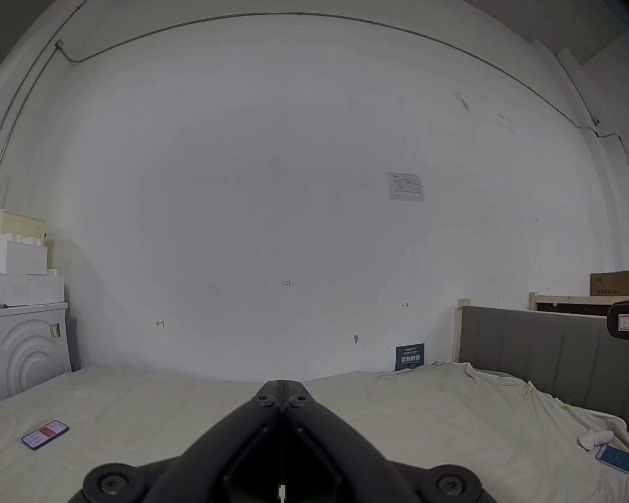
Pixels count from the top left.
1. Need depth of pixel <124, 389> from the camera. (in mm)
685 mm
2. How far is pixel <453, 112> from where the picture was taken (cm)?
148.9 cm
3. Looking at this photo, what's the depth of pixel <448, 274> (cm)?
128.3 cm
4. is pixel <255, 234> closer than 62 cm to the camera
no
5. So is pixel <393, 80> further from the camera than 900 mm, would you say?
yes
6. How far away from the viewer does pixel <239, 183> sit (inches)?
46.4 in
